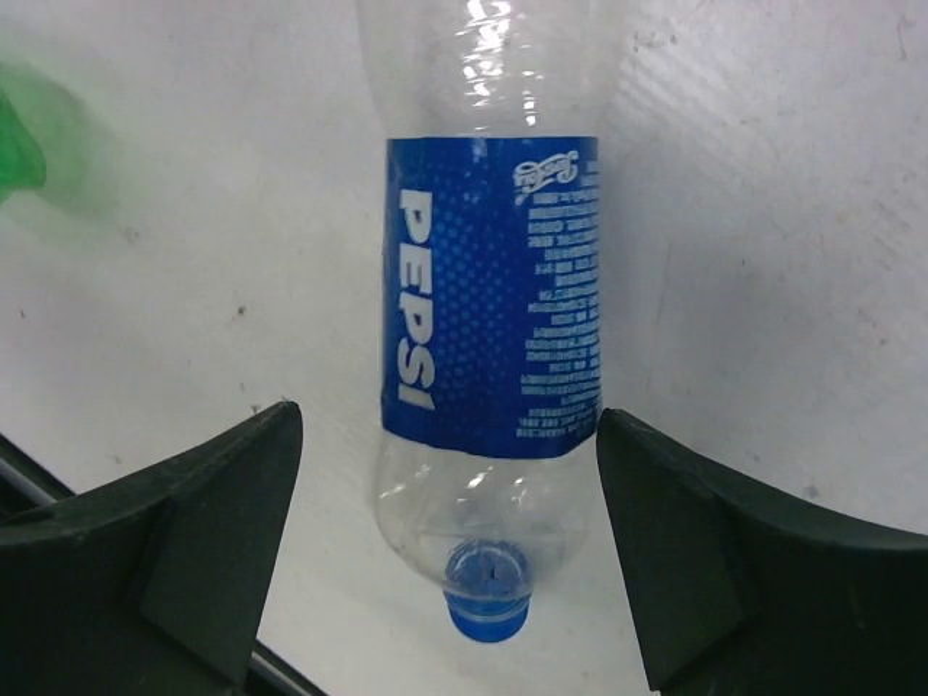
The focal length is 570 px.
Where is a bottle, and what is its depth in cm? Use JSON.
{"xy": [487, 94], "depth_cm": 16.8}
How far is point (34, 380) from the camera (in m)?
0.257
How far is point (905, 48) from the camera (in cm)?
13.9
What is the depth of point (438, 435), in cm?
14.4
